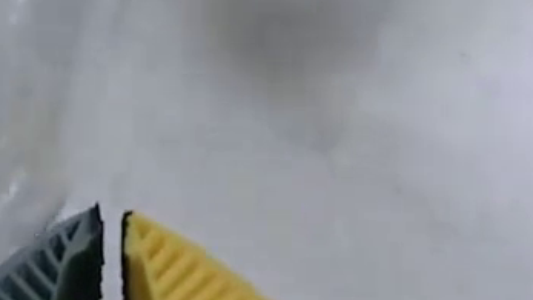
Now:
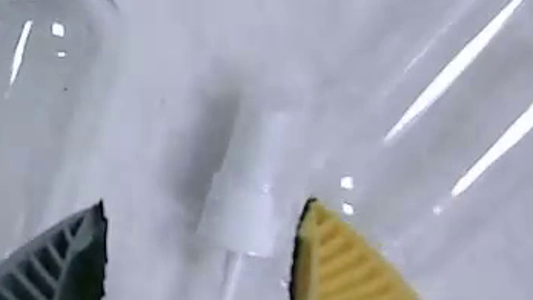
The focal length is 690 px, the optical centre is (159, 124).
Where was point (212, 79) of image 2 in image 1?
out of view
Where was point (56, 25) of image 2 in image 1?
out of view
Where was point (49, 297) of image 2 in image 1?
on the gripper
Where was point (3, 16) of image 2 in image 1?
out of view
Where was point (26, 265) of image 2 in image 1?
on the gripper
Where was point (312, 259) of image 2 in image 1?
on the gripper
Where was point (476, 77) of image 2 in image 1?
out of view
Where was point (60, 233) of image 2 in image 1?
on the gripper
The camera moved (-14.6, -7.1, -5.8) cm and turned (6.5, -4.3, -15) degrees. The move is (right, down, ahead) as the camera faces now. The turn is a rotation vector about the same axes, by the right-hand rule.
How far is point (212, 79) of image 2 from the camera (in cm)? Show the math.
In image 1: out of view, so can't triangulate
Depth ≈ 19.8 cm
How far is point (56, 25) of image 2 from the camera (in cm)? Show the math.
In image 1: out of view, so can't triangulate
Depth ≈ 20.2 cm
